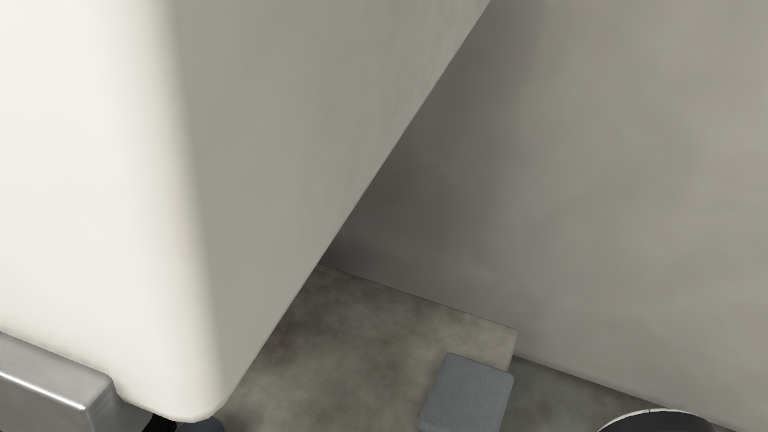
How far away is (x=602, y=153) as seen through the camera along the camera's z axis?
2.06m

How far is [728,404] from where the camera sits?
2471 millimetres

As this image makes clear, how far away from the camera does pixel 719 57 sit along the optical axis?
1773 millimetres

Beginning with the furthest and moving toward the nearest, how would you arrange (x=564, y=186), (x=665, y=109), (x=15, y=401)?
(x=564, y=186)
(x=665, y=109)
(x=15, y=401)

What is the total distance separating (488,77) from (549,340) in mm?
1057

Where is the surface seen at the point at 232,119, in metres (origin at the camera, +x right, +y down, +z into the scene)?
(-0.083, -0.053, 0.393)

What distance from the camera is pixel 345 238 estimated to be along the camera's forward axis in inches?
105.09

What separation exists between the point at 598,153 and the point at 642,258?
0.40 meters

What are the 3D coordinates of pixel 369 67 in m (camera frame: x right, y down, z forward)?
(-0.012, -0.122, 0.593)

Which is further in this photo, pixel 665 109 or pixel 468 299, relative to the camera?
pixel 468 299

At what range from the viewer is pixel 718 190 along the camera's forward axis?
1993 millimetres

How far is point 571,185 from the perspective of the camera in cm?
216.1

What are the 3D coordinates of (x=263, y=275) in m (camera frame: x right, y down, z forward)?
(-0.085, 0.042, 0.505)

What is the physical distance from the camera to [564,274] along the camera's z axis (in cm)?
238.5

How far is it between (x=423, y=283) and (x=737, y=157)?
3.820 ft

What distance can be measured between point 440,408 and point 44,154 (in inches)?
48.74

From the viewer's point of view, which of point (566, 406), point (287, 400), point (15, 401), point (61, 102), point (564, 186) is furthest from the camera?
point (566, 406)

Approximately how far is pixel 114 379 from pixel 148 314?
0.10 meters

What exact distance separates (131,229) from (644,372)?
2.45 m

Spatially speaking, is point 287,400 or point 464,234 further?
point 464,234

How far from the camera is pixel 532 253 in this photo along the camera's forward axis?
2.38 metres

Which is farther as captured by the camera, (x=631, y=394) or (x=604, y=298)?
(x=631, y=394)

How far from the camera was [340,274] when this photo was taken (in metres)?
1.79
